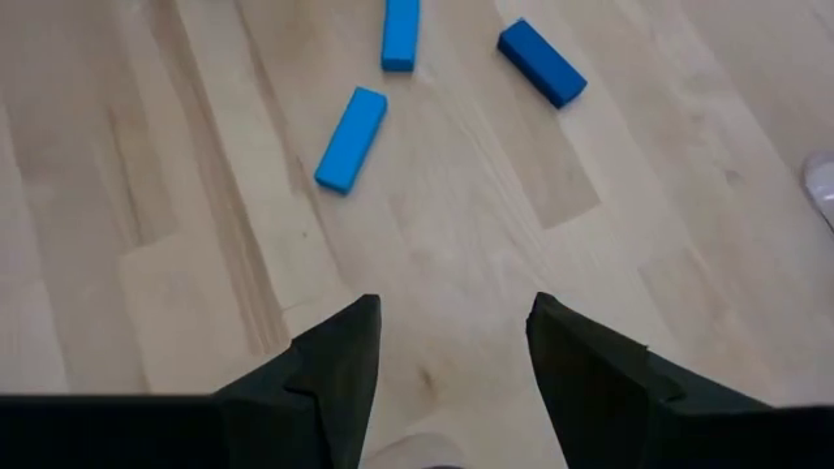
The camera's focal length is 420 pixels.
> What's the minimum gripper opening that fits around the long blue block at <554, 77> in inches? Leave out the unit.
1.1
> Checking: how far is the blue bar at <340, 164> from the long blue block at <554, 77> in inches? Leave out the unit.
6.6
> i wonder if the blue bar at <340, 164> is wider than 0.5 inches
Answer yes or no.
yes
